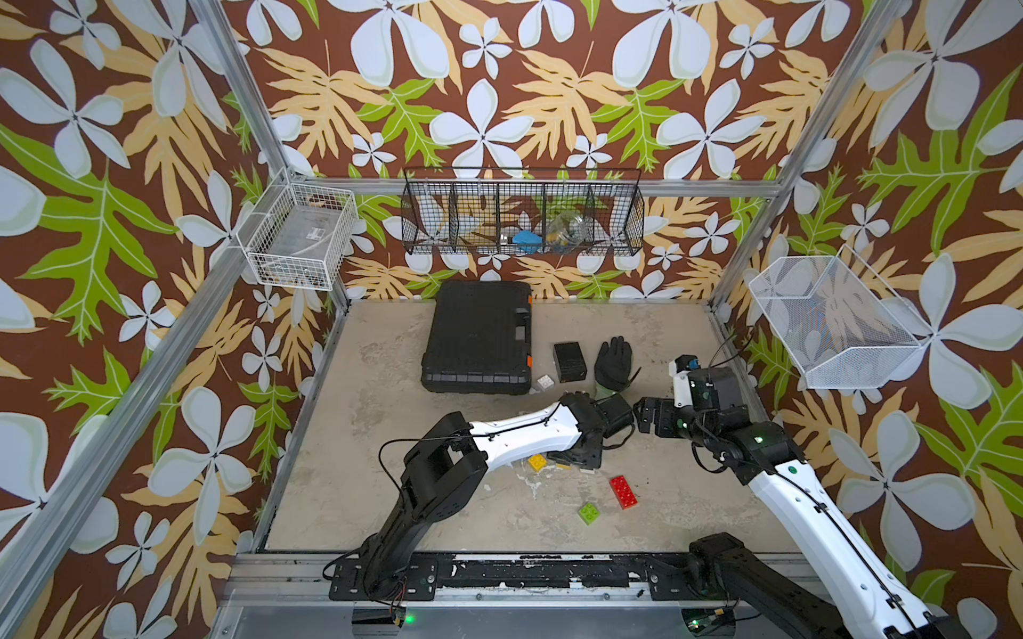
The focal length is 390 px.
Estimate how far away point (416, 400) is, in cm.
101.4
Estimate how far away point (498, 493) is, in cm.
86.4
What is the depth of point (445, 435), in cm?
51.4
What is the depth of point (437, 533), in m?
0.812
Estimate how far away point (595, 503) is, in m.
0.849
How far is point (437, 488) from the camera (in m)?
0.507
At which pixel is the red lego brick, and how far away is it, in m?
(625, 496), 0.845 m
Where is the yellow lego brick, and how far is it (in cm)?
(537, 462), 88.8 cm
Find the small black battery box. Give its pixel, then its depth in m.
(572, 366), 1.018 m
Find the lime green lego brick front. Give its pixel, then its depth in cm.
(589, 514), 81.9 cm
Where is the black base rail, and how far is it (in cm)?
(663, 576), 75.2 cm
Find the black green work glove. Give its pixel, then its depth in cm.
(613, 361), 107.1 cm
